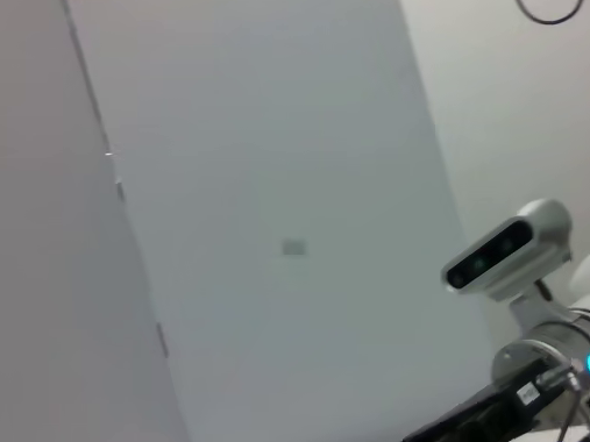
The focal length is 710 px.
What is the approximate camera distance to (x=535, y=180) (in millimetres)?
1999

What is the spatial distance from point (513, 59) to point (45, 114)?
4.881ft

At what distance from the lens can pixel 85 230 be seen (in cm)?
80.8

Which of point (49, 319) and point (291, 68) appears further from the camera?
point (291, 68)

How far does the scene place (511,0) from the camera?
194.2 centimetres

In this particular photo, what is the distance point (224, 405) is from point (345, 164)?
13.53 inches

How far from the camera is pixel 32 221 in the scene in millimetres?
724

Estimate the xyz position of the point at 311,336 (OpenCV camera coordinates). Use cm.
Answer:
(2.0, 14.5, 88.6)

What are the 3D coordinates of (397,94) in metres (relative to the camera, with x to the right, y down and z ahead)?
(0.121, -0.150, 0.853)

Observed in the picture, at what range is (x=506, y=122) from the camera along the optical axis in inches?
78.27

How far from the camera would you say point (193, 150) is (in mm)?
881

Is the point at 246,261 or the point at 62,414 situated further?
the point at 246,261

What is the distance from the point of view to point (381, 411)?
2.882 ft

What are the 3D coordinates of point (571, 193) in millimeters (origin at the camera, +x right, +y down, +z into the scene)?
(756, -74, 1994)

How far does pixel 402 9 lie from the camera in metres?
0.851

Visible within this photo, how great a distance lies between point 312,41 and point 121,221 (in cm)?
32.2

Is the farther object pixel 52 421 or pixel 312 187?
pixel 312 187

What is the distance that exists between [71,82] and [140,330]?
1.031ft

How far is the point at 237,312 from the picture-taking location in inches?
35.19

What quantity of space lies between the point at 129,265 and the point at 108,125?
17.9 cm

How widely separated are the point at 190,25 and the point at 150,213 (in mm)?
237
